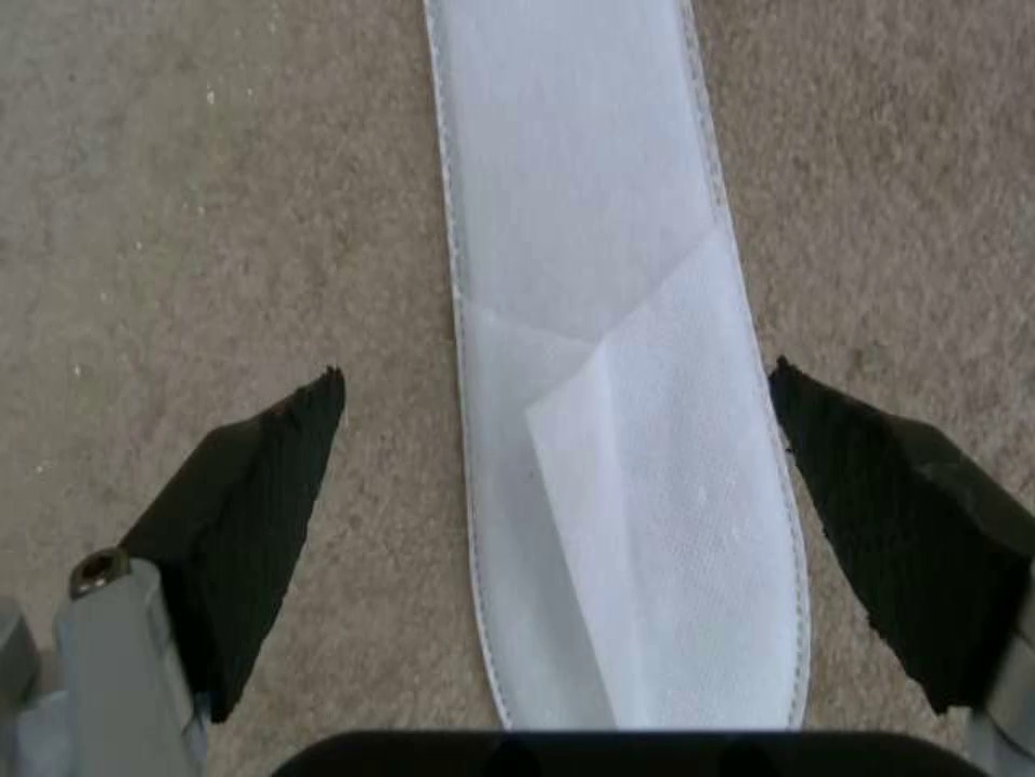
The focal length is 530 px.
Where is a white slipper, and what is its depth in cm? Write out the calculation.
Pixel: (637, 559)
Edges: (460, 375), (757, 351)
Size in the image = sqrt((757 - 460)^2 + (375 - 351)^2) = 298 px
True size ≈ 9.7 cm
Distance from the camera = focal length * true size / size in the image = 530 * 9.7 / 298 = 17.3 cm
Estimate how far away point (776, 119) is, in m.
0.165
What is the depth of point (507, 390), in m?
0.179
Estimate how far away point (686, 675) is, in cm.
16.4
